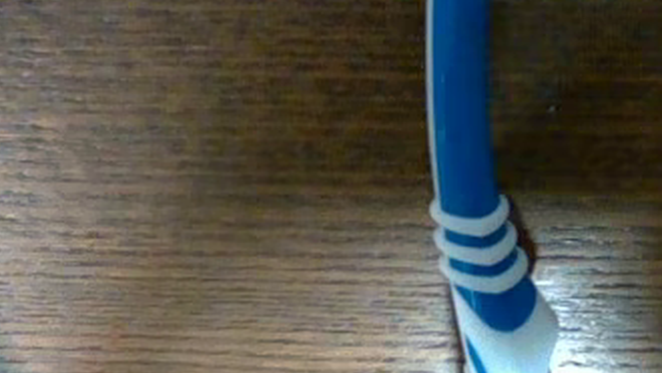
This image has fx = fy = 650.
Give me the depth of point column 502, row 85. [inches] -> about 3 inches
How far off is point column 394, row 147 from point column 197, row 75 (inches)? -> about 1 inch
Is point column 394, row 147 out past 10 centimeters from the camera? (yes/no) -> no
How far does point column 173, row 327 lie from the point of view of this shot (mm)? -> about 89 millimeters
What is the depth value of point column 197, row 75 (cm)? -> about 7 centimeters
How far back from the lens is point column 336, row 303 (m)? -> about 0.09 meters
